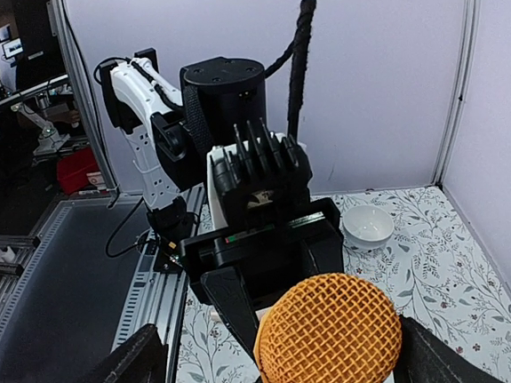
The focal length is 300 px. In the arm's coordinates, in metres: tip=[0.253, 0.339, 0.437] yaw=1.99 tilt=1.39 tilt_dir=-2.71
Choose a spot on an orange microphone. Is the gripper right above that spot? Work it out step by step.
Orange microphone: at (329, 342)
Where the gripper would land: (278, 340)
Error right in the picture: about 0.015 m
Error up in the picture: about -0.011 m
Picture right, in the arm's axes = (cos(yaw), sin(yaw)) = (cos(1.99), sin(1.99)) = (-0.407, 0.913)
Picture up, in the arm's axes = (-sin(yaw), cos(yaw)) = (-0.913, -0.407)
Move = error right * picture right + error up * picture up = 0.015 * (-0.407, 0.913) + (-0.011) * (-0.913, -0.407) = (0.004, 0.018) m
Target = tip + move = (0.253, 0.339) + (0.004, 0.018) = (0.257, 0.357) m
Distance to move = sqrt(0.004^2 + 0.018^2) = 0.018 m
Lined up (within 0.02 m)? 0.018 < 0.02, so yes
